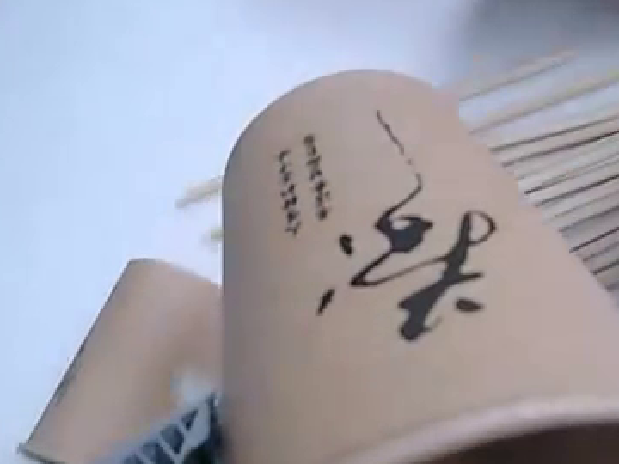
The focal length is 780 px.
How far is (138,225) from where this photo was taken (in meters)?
0.353

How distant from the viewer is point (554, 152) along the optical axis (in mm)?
314

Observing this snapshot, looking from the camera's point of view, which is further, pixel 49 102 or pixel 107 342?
pixel 49 102

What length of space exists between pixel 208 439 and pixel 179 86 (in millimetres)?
271

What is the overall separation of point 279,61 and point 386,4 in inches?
2.05

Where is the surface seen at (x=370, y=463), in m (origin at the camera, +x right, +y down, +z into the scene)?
(0.007, 0.027, 0.090)

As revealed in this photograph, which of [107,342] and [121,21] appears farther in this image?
[121,21]

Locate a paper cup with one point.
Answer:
(439, 317)

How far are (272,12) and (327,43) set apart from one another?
1.30 inches

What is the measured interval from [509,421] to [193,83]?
0.995 feet

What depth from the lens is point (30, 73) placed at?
0.395m

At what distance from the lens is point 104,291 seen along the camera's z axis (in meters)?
0.348

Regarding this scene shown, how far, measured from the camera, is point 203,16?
0.375 meters

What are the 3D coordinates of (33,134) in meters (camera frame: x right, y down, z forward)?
(-0.137, -0.049, 0.384)

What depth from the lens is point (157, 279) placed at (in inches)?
11.57

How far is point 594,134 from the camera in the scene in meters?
0.312

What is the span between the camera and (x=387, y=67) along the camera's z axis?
1.124ft
